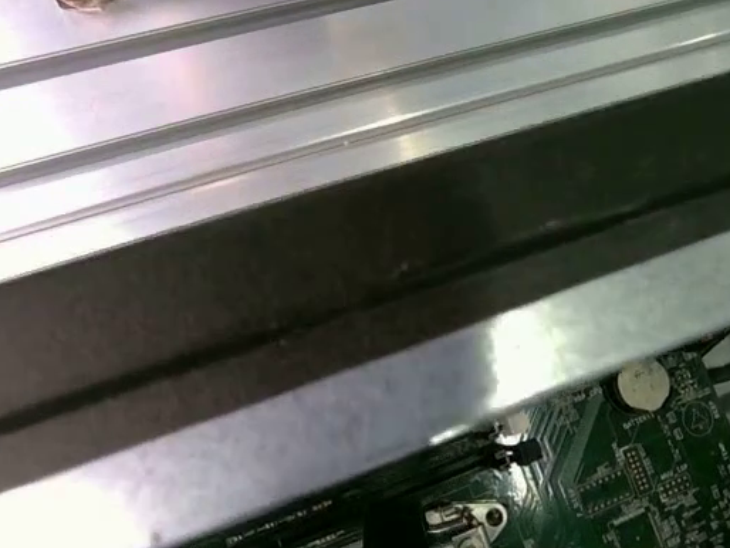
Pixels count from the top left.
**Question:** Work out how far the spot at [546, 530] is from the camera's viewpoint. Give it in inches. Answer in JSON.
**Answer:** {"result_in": 7.3}

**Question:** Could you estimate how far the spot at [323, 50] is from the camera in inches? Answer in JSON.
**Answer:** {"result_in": 9.1}

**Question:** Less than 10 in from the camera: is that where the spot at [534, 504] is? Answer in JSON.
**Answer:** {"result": true}

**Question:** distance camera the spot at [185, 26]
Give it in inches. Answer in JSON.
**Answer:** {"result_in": 8.8}

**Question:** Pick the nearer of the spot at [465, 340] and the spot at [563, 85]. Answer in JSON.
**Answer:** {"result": "spot at [465, 340]"}

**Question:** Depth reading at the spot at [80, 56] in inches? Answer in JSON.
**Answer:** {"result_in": 8.4}

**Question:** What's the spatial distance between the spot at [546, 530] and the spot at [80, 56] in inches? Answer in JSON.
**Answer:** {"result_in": 9.5}

